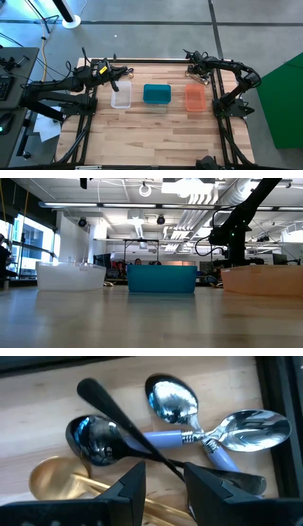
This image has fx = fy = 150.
Operator: How far should the hand move laterally to line up with the silverware located at [156, 446] in centimeters? Roughly is fine. Just the number. Count right as positive.
Robot: -1
